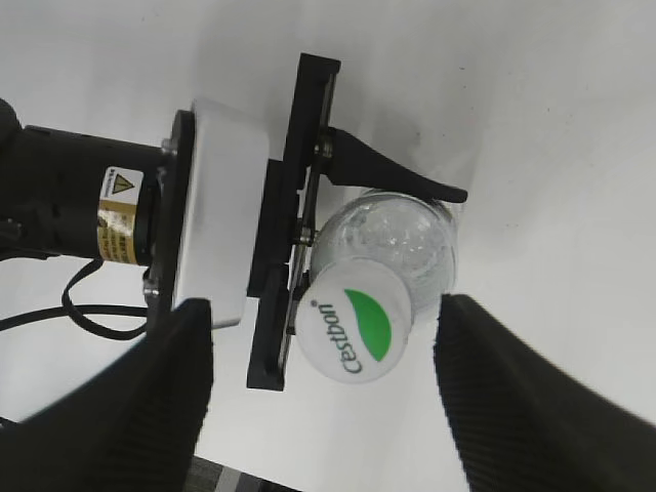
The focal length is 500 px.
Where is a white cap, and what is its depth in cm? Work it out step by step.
Position in the image: (354, 313)
Edges: (320, 371), (392, 270)
Size in the image = √((392 - 320)² + (371 - 270)²) = 124 px
True size ≈ 3.2 cm
Distance from the camera = focal length · true size / size in the image = 500 · 3.2 / 124 = 12.9 cm
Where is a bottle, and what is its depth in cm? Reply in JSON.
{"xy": [381, 286], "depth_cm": 12.7}
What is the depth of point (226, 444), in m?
0.360
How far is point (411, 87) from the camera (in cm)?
28.8
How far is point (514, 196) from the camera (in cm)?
28.5
